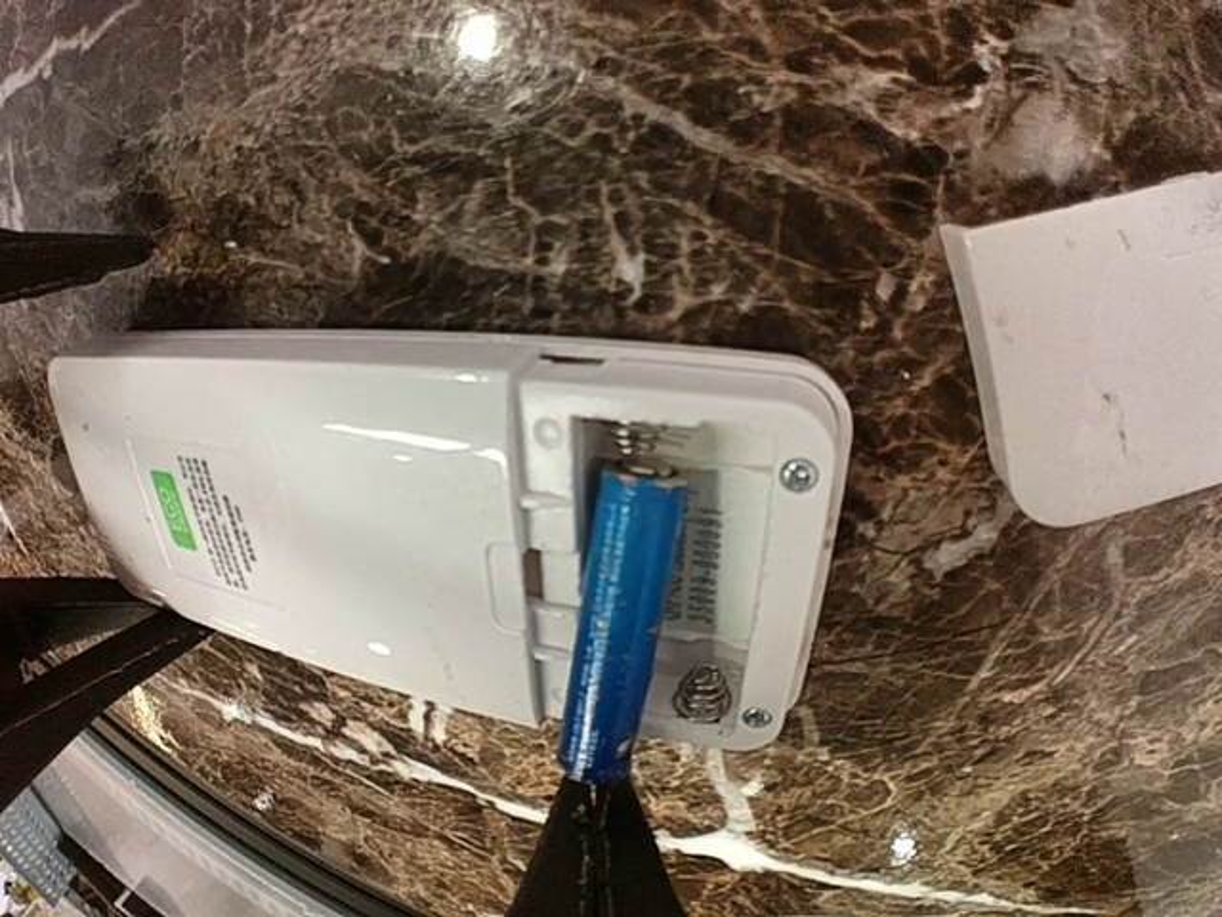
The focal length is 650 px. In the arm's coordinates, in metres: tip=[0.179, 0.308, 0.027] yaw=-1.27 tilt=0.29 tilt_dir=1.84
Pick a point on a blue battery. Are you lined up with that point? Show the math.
Blue battery: at (638, 511)
Where the gripper would land: (621, 722)
Error right in the image ≈ 0.006 m
Error up in the image ≈ 0.052 m
Image right, in the arm's axes = (cos(yaw), sin(yaw)) = (cos(-1.27), sin(-1.27)) = (0.296, -0.955)
Image up, in the arm's axes = (-sin(yaw), cos(yaw)) = (0.955, 0.296)
Move = error right × image right + error up × image up = 0.006 × (0.296, -0.955) + 0.052 × (0.955, 0.296) = (0.051, 0.010) m
Target = tip + move = (0.179, 0.308) + (0.051, 0.010) = (0.230, 0.318) m
Distance to move = √(0.051² + 0.010²) = 0.052 m
Lined up (within 0.02 m)? 0.052 ≥ 0.02, so no
